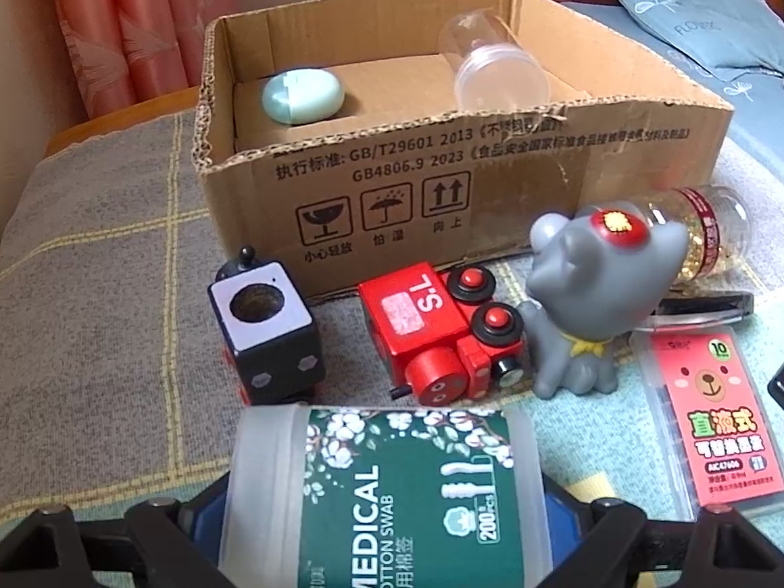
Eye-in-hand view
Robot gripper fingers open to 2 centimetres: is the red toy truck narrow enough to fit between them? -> nope
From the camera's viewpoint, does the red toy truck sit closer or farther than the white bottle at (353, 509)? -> farther
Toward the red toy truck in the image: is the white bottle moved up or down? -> up
